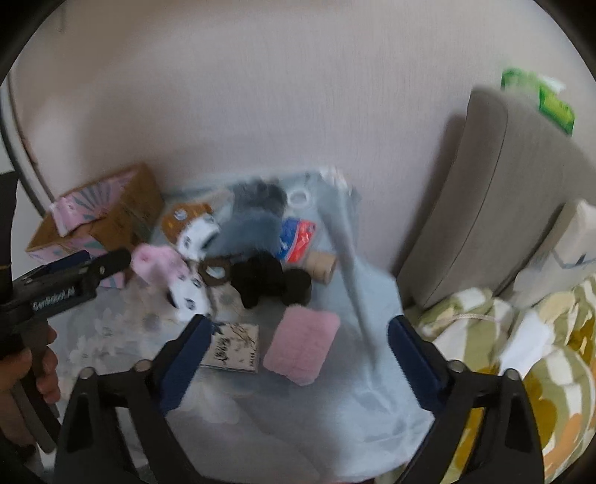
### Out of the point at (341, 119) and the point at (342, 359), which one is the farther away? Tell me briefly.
The point at (341, 119), it's more distant.

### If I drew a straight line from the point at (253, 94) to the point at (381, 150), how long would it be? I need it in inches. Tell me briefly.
Somewhere around 8.3 inches.

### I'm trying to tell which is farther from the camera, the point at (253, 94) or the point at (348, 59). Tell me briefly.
Looks like the point at (253, 94).

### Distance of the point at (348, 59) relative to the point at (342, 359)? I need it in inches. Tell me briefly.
Best guess: 14.2 inches.

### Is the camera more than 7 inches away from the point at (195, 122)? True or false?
true

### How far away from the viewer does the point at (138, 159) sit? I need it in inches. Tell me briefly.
12.4 inches or so.

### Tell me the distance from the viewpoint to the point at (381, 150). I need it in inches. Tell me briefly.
The point at (381, 150) sits about 12.7 inches away.

